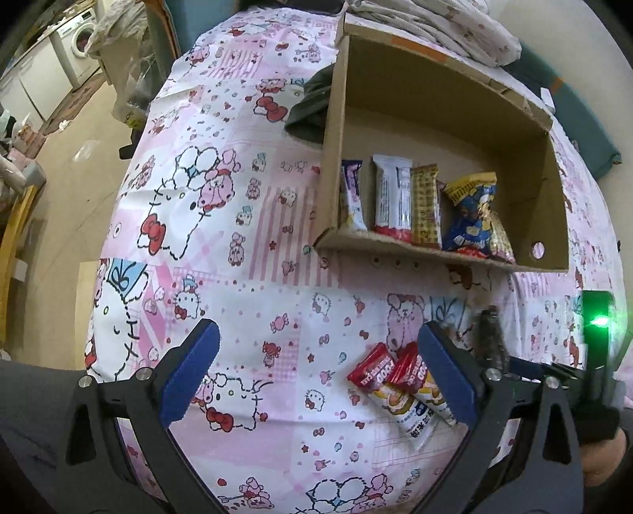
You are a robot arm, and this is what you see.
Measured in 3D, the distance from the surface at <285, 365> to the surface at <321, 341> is 3.7 centimeters.
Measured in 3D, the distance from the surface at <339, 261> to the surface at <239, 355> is 12.1 centimeters.
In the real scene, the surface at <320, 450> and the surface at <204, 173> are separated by 29.0 centimeters, point to point.
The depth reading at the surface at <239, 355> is 18.0 centimeters.
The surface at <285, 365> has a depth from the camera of 18.3 centimeters.
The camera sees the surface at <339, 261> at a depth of 22.3 centimeters.
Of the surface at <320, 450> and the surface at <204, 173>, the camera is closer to the surface at <320, 450>.
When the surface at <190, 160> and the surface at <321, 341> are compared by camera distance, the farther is the surface at <190, 160>.
